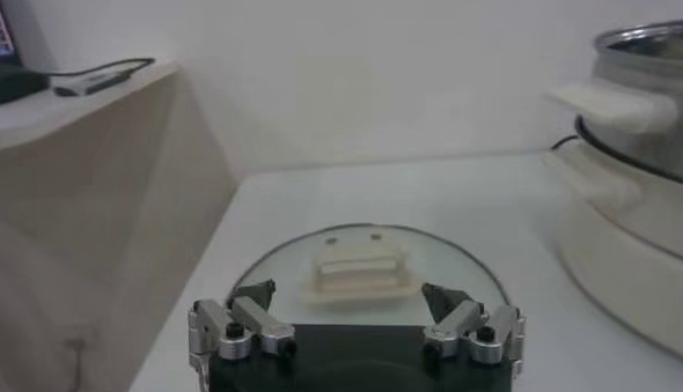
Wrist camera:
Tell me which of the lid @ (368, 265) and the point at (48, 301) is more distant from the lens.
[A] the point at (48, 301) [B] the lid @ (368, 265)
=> [A]
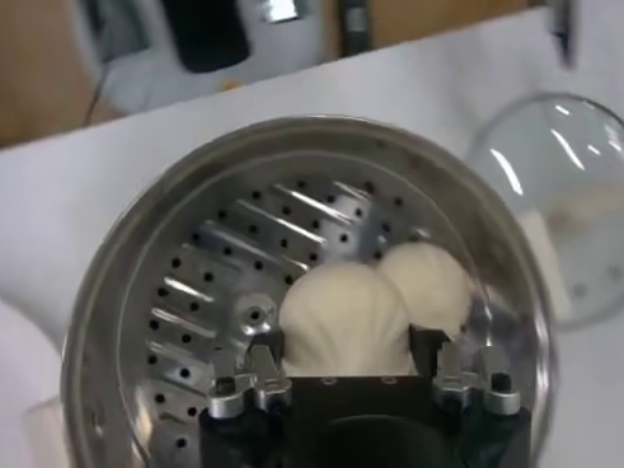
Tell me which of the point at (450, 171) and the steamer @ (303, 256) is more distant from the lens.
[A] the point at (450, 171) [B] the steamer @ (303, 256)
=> [B]
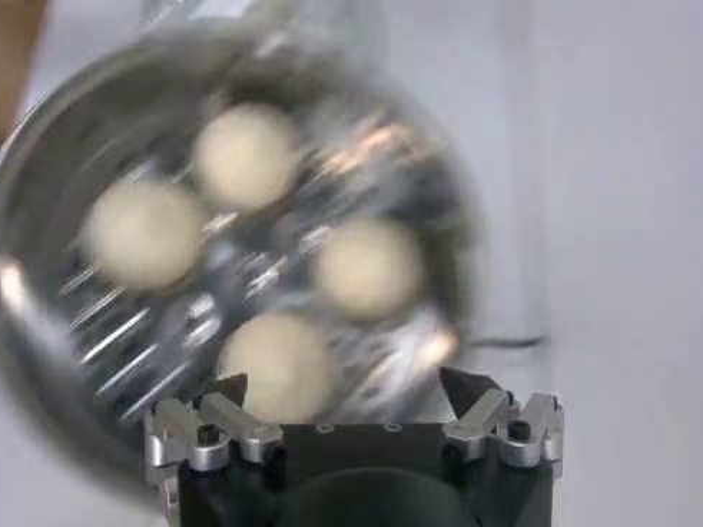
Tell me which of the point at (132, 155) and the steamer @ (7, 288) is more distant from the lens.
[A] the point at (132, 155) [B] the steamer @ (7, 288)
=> [A]
